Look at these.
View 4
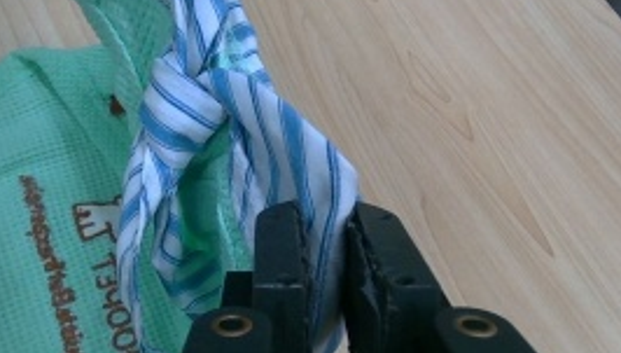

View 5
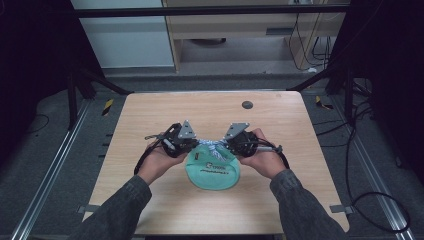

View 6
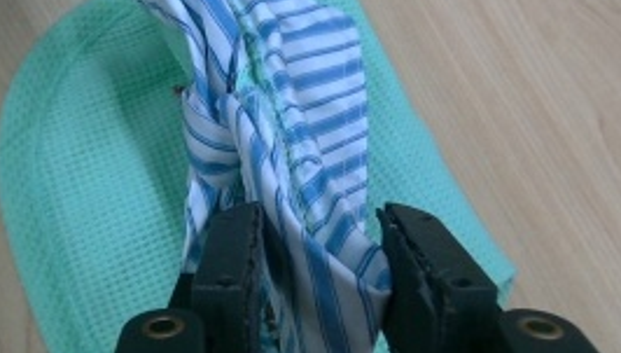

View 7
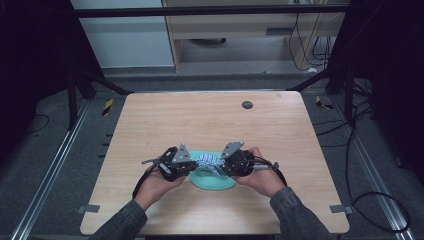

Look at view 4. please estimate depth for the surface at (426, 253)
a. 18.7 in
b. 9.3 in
b
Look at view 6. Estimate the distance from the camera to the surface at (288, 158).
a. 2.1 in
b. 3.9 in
b
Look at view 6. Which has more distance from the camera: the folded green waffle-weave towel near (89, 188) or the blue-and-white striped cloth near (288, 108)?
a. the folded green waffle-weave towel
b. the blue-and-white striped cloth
a
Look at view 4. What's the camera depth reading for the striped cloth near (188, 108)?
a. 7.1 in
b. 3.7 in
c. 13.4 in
b
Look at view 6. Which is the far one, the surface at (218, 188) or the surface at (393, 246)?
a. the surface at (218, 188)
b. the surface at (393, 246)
a
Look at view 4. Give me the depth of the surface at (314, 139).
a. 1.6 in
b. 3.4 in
b
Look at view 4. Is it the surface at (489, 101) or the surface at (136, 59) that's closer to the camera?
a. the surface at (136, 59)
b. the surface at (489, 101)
a
